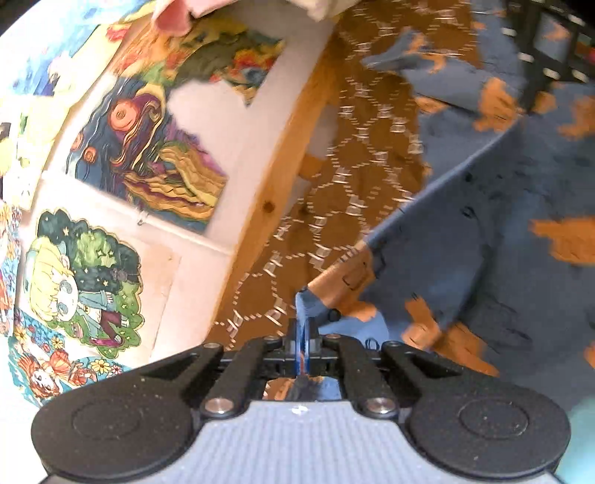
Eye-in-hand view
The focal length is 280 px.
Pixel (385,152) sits 40 cm from the camera.
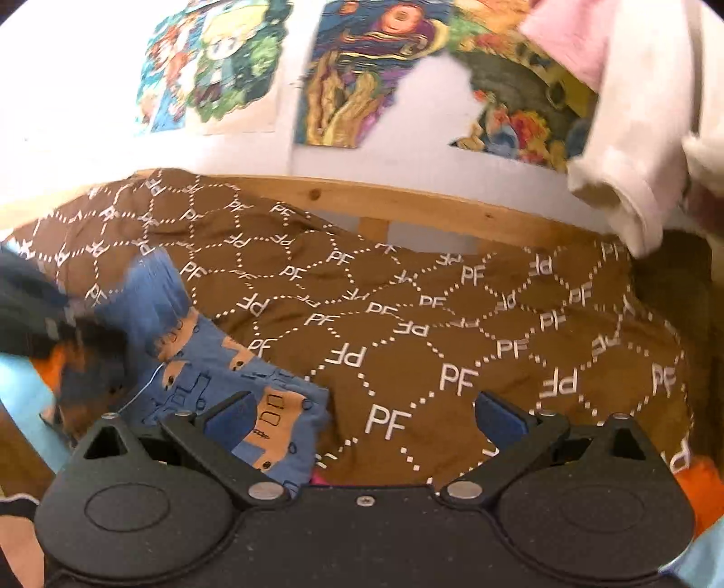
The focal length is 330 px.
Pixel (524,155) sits 49 cm from the camera.
